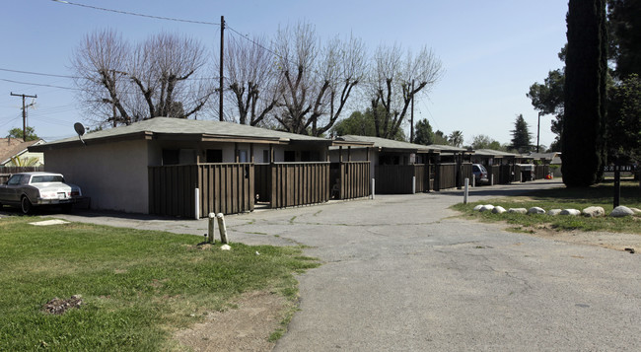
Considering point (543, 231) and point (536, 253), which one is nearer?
point (536, 253)

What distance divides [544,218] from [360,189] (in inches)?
439

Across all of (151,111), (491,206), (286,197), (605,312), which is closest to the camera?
(605,312)

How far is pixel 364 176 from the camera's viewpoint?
76.5 feet

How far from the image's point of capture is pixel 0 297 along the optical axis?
5.29 m

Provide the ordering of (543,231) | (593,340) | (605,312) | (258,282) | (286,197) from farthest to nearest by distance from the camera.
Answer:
1. (286,197)
2. (543,231)
3. (258,282)
4. (605,312)
5. (593,340)

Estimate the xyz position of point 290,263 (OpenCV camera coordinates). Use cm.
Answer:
(-53, 156, 780)

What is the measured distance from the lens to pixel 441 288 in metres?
6.15

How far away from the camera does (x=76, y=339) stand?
4020 millimetres

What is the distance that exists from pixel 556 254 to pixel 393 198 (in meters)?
15.3

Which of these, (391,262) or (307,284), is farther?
(391,262)

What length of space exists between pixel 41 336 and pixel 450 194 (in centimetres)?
2392

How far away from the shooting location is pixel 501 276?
22.3 feet

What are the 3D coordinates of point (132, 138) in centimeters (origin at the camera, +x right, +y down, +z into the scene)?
(-661, -132, 1543)

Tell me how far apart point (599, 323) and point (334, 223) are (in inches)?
371

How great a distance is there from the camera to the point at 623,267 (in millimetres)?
7156

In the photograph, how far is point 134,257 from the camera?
26.0 ft

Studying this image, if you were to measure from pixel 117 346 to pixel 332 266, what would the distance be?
432cm

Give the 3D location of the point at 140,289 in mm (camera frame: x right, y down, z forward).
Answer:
(-2414, 1521, 5883)

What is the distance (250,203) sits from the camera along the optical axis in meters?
16.7

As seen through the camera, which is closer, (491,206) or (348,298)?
(348,298)

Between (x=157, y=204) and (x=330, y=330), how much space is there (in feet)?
42.3

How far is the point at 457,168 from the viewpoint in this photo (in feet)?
108
